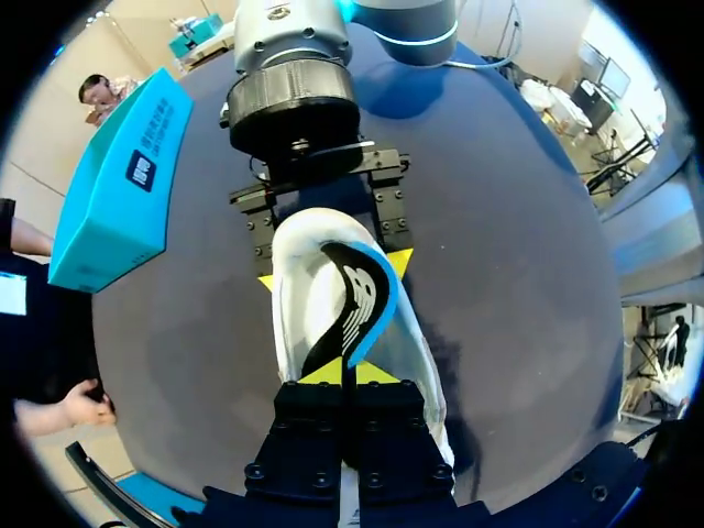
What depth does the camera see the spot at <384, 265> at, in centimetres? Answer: Around 11 centimetres
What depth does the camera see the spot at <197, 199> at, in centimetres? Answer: Around 26 centimetres
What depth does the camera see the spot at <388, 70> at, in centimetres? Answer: Around 28 centimetres
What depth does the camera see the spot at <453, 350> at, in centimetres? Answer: Around 19 centimetres
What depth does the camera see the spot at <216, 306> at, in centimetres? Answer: Around 23 centimetres
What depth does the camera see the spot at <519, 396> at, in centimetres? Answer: Around 17 centimetres
